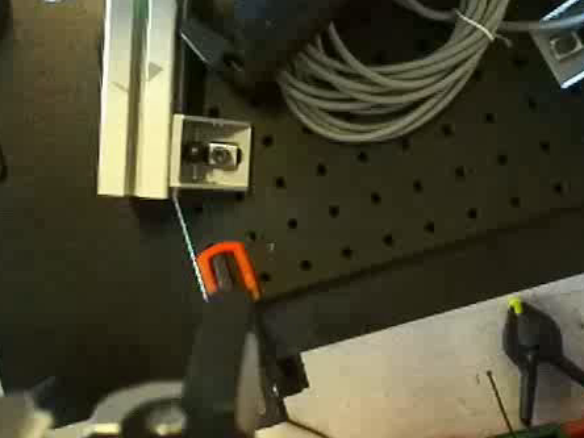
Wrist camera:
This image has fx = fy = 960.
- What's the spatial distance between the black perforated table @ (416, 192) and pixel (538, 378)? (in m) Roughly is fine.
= 0.83
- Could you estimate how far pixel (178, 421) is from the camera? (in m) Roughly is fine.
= 0.11
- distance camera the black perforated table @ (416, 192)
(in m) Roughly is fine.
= 0.58
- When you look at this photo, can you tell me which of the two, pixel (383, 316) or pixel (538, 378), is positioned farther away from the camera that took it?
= pixel (538, 378)
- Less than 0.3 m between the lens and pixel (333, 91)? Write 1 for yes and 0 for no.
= 0
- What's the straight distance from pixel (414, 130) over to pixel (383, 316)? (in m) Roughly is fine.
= 0.11
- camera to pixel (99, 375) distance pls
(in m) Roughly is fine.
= 0.61
